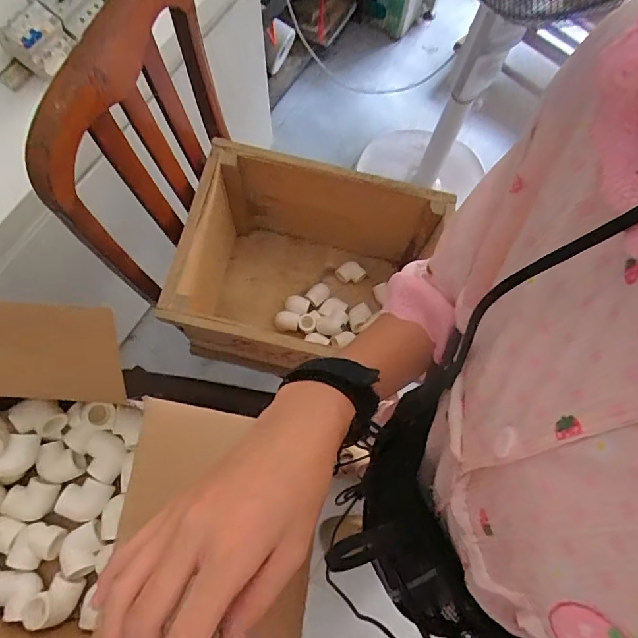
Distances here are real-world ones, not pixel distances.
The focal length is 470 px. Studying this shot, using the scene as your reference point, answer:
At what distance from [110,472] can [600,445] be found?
0.519 m

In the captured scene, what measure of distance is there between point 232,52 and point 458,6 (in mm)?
877

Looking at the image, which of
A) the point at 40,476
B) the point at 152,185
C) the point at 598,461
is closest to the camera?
the point at 598,461

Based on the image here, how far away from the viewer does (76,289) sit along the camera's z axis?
3.614 feet

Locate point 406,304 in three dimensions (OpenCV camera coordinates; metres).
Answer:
(0.065, -0.011, 0.352)

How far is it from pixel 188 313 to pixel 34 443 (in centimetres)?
24.4

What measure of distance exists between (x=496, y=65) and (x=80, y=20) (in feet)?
2.419

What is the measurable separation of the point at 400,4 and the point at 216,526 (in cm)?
172.2

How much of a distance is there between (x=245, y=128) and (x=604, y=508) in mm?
1322

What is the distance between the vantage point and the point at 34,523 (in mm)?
530

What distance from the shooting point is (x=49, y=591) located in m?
0.494

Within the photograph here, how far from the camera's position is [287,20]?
4.449ft

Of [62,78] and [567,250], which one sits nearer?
[567,250]

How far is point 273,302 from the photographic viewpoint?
93.3 cm

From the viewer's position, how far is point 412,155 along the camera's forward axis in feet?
4.817

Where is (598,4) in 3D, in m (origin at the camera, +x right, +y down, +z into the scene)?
(0.430, -0.482, 0.728)

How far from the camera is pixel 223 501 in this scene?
20.9 cm

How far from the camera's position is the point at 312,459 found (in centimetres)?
23.2

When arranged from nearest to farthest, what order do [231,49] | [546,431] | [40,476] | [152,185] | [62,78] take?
[546,431]
[62,78]
[40,476]
[152,185]
[231,49]

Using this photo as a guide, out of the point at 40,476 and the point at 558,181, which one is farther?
the point at 40,476

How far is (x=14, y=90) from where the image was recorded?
2.476 feet

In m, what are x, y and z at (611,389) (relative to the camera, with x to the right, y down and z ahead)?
(0.113, 0.027, 0.184)

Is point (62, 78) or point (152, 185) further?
point (152, 185)
